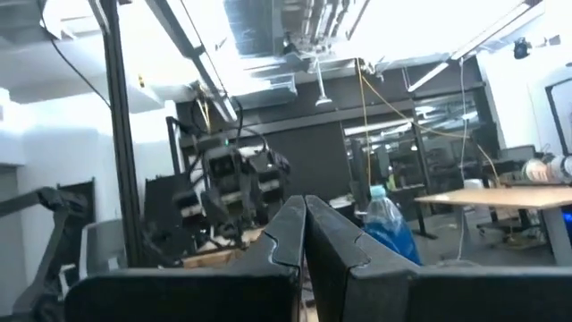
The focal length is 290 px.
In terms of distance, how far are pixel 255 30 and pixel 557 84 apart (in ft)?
11.055

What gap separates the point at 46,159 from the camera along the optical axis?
3.479m

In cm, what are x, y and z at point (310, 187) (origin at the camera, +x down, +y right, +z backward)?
(45.8, 40.8, -463.5)

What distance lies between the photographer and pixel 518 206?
2.217 m

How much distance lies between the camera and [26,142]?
349.7cm

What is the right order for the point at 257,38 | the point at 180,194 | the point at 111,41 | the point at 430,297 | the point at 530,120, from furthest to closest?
the point at 530,120 → the point at 257,38 → the point at 111,41 → the point at 180,194 → the point at 430,297

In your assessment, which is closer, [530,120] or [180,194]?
[180,194]

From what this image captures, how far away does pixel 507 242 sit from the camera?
10.859ft

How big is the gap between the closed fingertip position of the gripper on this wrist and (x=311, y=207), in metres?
0.016

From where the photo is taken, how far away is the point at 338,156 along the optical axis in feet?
15.310

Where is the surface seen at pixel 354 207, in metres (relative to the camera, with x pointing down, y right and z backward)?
(0.742, 1.063, -4.460)

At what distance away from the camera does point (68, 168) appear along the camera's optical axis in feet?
11.420

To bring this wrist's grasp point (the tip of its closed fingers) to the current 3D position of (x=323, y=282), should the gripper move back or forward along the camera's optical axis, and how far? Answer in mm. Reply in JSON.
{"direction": "back", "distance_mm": 30}

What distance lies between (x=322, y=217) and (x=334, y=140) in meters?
4.705

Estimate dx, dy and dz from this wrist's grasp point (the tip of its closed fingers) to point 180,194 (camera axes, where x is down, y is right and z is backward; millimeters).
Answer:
(40, -181, -364)

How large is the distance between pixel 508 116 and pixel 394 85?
67.14 inches

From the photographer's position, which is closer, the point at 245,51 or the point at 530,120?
the point at 245,51

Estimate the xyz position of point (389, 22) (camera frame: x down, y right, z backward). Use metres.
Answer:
(-1.675, 1.292, -3.585)

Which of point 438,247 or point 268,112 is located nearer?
point 438,247

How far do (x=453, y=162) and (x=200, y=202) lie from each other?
477.3 centimetres

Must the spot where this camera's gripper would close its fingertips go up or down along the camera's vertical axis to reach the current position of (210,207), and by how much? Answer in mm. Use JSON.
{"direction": "down", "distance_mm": 61}

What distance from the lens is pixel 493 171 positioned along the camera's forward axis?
11.220 ft

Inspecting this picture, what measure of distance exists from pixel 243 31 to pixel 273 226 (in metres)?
3.452

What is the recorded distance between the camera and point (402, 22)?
3.612 metres

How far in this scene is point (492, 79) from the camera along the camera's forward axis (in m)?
4.468

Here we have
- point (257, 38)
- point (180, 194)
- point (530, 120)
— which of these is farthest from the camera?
point (530, 120)

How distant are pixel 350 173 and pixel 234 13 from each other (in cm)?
283.5
